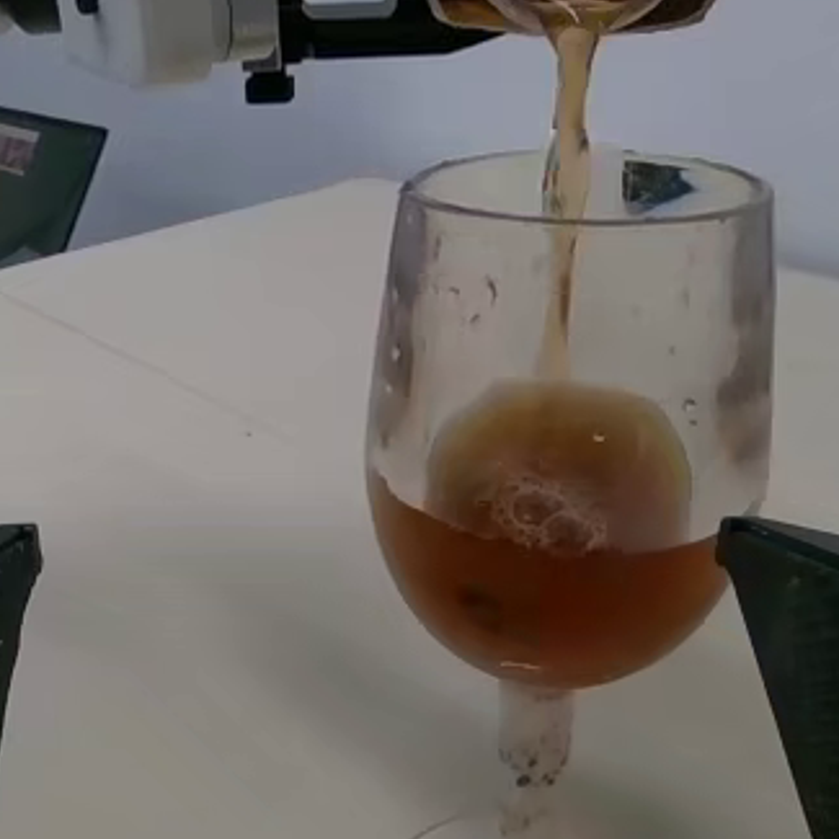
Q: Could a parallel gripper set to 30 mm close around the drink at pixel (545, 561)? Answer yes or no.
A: No.
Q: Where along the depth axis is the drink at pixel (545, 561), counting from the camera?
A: Around 161 mm.
